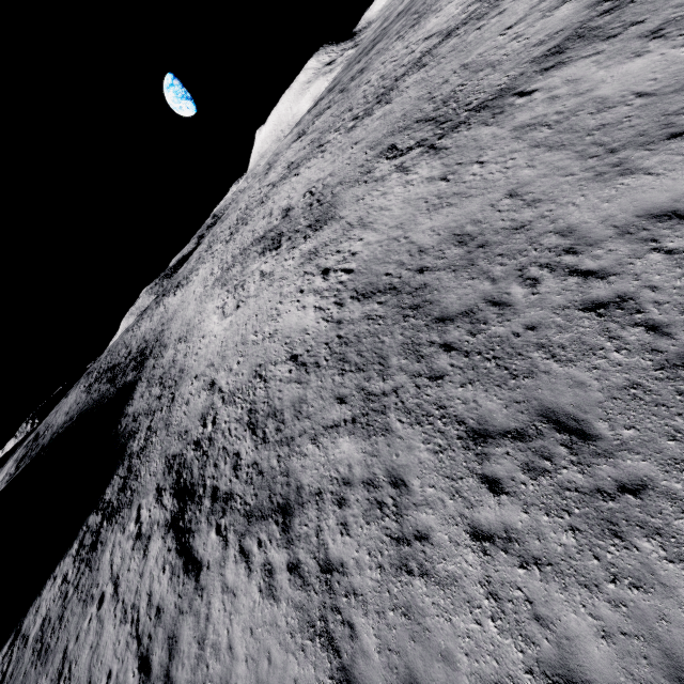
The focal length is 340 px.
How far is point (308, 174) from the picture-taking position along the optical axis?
35.9 m

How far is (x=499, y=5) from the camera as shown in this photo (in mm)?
23609

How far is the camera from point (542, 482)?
22.3ft

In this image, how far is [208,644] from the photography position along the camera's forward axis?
32.2 ft

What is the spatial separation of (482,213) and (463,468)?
370 inches

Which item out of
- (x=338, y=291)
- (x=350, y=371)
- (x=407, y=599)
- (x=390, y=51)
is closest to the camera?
(x=407, y=599)

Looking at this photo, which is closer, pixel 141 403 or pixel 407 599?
pixel 407 599

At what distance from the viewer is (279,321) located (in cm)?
1941

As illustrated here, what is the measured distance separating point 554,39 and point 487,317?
53.4 feet

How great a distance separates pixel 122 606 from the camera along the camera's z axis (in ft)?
44.6

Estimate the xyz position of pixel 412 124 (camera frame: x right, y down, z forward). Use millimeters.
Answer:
(4631, -14388, 22625)

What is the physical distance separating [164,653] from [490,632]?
412 inches

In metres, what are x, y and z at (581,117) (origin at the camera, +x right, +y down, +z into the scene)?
(8.48, -7.96, 12.09)

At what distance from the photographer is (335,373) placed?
13.2 m

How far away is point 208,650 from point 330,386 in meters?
8.46

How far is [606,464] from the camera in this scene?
632cm

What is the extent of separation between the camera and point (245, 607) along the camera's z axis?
975cm

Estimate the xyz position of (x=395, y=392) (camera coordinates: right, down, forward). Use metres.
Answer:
(1.67, 1.57, 10.58)

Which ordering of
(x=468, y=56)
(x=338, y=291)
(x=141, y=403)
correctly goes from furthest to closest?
(x=141, y=403) > (x=468, y=56) > (x=338, y=291)

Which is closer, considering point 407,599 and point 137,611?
point 407,599

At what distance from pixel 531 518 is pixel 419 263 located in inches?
376

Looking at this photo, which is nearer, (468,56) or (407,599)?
(407,599)

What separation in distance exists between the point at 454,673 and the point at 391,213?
16931 mm
